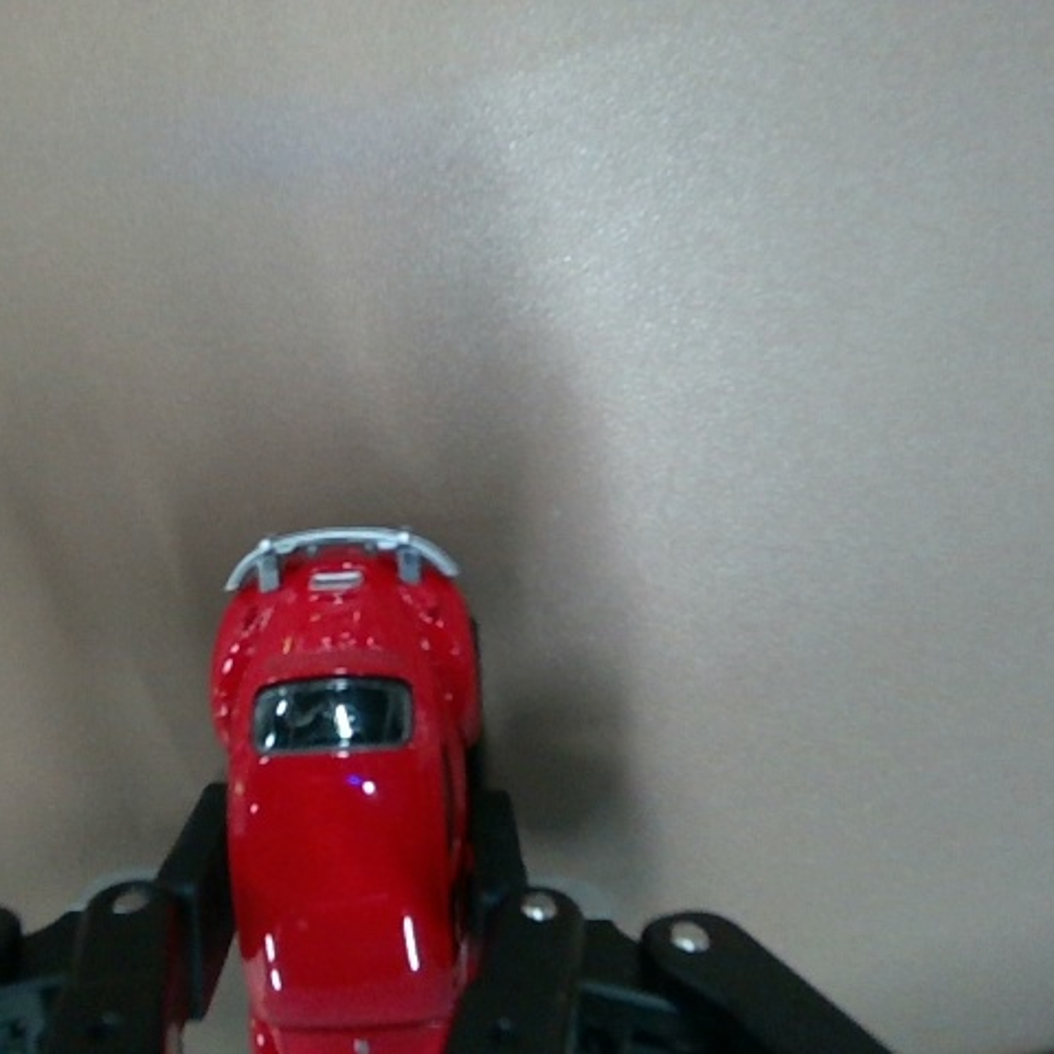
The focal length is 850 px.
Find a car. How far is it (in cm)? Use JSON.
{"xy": [348, 668], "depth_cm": 12.5}
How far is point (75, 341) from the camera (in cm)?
15.2
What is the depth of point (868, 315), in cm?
14.3
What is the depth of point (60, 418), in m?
0.154
